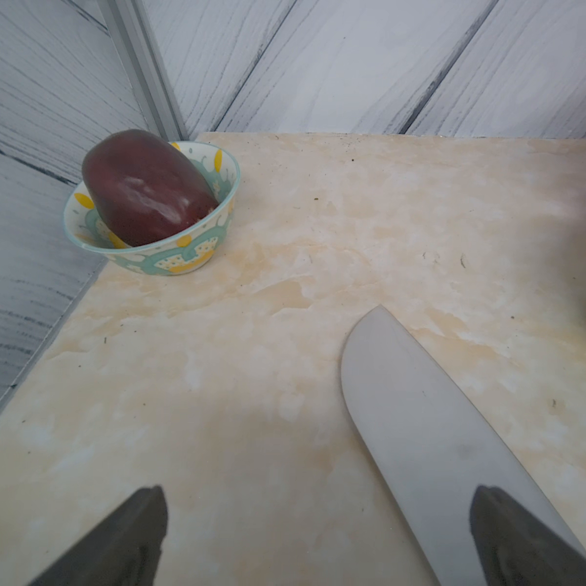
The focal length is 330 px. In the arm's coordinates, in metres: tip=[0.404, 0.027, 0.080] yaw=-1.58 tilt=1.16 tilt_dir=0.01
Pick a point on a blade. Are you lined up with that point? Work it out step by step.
Blade: pixel (427, 430)
Spot straight below the gripper: (314, 532)
Error right in the picture ≈ 0.060 m
Error up in the picture ≈ 0.042 m
Picture right, in the arm's axes = (cos(yaw), sin(yaw)) = (cos(-1.58), sin(-1.58)) = (-0.009, -1.000)
Picture up, in the arm's axes = (-sin(yaw), cos(yaw)) = (1.000, -0.009)
Move = error right * picture right + error up * picture up = 0.060 * (-0.009, -1.000) + 0.042 * (1.000, -0.009) = (0.041, -0.060) m
Target = tip + move = (0.404, 0.027) + (0.041, -0.060) = (0.445, -0.033) m
Distance to move = sqrt(0.041^2 + (-0.060)^2) = 0.073 m
Lined up (within 0.02 m)? 0.073 >= 0.02, so no
